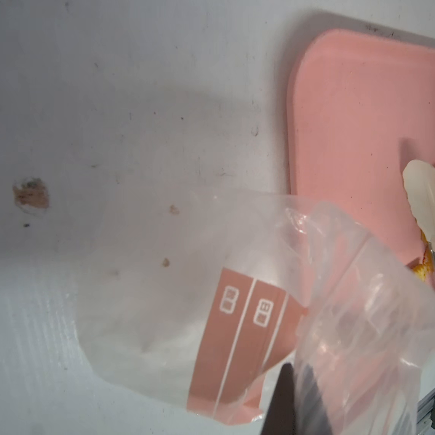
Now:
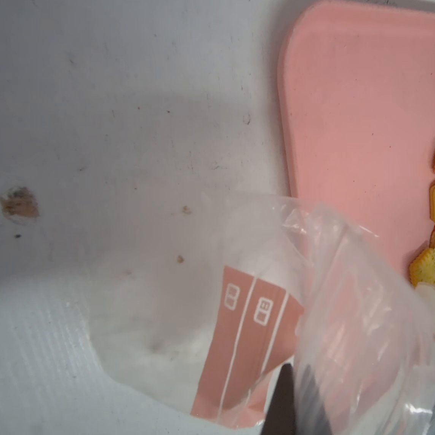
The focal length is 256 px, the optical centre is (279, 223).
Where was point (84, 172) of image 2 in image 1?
[97, 169]
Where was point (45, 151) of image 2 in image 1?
[61, 146]
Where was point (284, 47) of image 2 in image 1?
[295, 67]
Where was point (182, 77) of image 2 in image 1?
[197, 88]
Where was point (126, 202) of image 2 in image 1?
[134, 201]
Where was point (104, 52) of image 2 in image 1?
[127, 58]
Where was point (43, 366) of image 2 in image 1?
[36, 356]
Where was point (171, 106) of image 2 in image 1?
[184, 113]
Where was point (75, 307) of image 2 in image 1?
[74, 300]
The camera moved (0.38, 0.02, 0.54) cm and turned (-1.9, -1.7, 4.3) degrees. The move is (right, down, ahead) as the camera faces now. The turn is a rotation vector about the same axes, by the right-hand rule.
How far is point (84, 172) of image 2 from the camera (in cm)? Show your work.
Match in image 1: (97, 169)
Lens distortion: small
Corrected for the turn = (97, 169) rotated by (1.9, 1.7, -4.3) degrees = (103, 175)
Disparity in x = 103 - 84 = 19 px
Pixels from centre = 103 - 279 = -176 px
Depth = (focal length * move right - pixels from centre * move ahead) / disparity = (256 * 0.38 - (-176) * 0.54) / 19 = (97.28 - (-95.04)) / 19 = 192.32 / 19 = 10.1 cm
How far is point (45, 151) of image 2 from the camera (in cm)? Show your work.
Match in image 1: (61, 146)
Lens distortion: small
Corrected for the turn = (61, 146) rotated by (1.9, 1.7, -4.3) degrees = (66, 155)
Disparity in x = 66 - 45 = 21 px
Pixels from centre = 66 - 279 = -213 px
Depth = (focal length * move right - pixels from centre * move ahead) / disparity = (256 * 0.38 - (-213) * 0.54) / 21 = (97.28 - (-115.02)) / 21 = 212.3 / 21 = 10.1 cm
